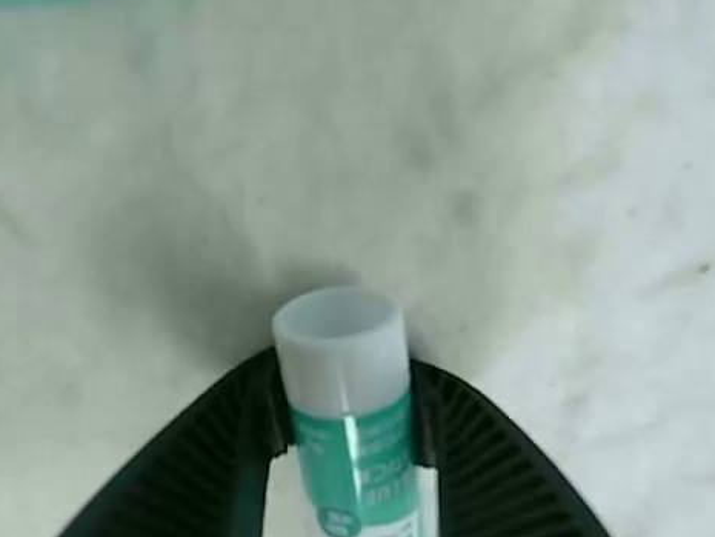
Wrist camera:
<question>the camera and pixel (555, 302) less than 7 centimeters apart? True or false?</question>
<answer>False</answer>
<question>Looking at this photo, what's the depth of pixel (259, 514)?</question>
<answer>About 10.6 centimeters</answer>
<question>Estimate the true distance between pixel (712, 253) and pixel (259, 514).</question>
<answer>About 9.4 centimeters</answer>
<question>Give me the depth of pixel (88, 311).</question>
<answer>About 13.0 centimeters</answer>
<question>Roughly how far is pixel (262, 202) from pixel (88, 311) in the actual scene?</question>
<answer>About 3.9 centimeters</answer>
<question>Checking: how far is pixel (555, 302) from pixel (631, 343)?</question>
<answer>About 1.8 centimeters</answer>
